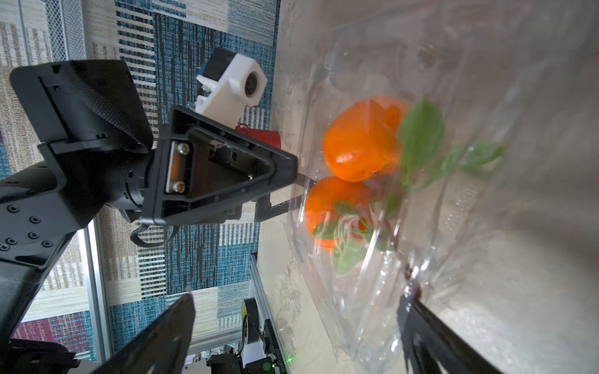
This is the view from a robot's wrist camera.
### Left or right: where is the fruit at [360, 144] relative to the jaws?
Right

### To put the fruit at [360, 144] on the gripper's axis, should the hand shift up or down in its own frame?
Up

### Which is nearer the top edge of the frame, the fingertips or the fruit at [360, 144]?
The fruit at [360, 144]

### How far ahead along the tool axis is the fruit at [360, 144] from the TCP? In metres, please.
0.084 m

